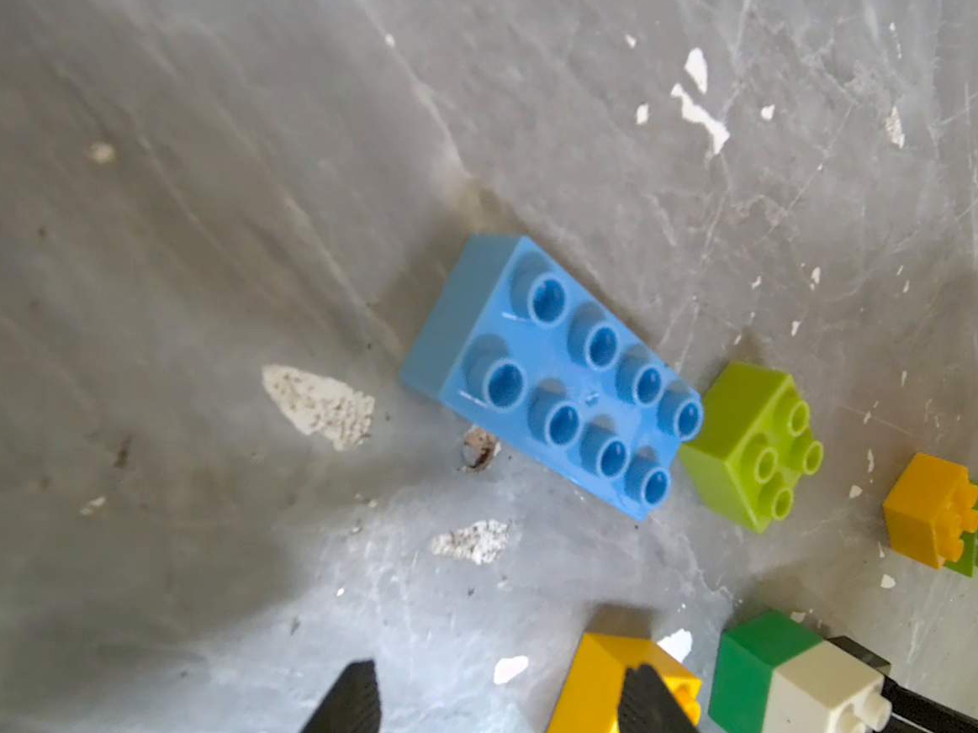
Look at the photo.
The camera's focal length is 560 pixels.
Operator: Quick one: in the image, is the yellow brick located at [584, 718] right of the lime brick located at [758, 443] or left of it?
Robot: left
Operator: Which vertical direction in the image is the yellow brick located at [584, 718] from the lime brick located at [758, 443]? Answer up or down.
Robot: down
